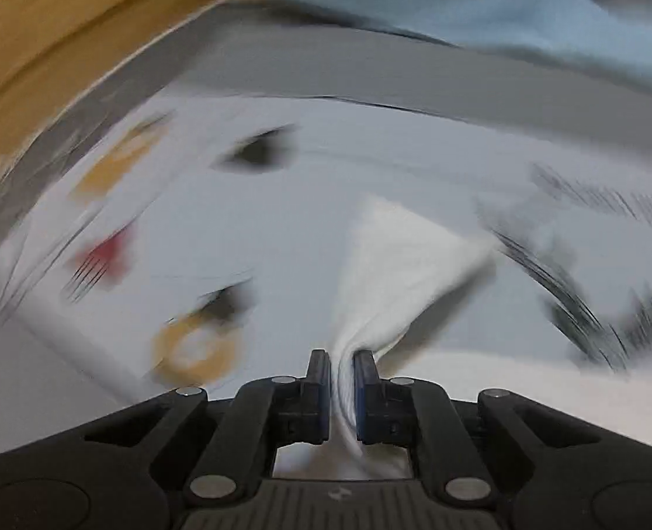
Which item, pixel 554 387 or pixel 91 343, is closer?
pixel 554 387

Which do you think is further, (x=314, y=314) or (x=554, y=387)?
(x=314, y=314)

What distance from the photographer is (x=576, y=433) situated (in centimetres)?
7.3

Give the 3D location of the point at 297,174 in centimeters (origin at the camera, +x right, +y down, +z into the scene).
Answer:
(-2.2, -6.9, 33.0)

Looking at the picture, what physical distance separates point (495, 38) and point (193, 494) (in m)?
0.523

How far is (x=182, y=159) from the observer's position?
0.374 meters

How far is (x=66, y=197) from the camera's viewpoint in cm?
37.6

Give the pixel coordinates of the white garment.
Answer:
[619,426]

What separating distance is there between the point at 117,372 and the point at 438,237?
0.216 m

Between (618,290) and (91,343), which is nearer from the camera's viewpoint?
(618,290)

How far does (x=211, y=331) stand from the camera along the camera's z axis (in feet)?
0.823

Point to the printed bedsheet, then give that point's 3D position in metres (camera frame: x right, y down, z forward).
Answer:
(251, 227), at (-0.052, -0.026, 0.301)

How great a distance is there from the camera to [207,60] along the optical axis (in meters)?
0.524

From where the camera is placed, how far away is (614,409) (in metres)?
0.175

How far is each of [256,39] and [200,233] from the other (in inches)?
14.62

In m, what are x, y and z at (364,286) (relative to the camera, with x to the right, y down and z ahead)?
(0.022, 0.012, 0.246)

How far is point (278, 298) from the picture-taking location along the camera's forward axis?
0.259 metres

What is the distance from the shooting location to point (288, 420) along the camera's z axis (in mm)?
99

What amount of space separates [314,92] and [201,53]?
0.245m
